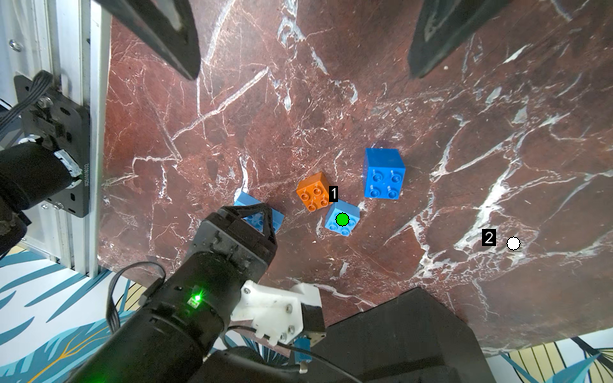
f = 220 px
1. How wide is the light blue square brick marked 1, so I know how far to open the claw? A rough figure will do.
4cm
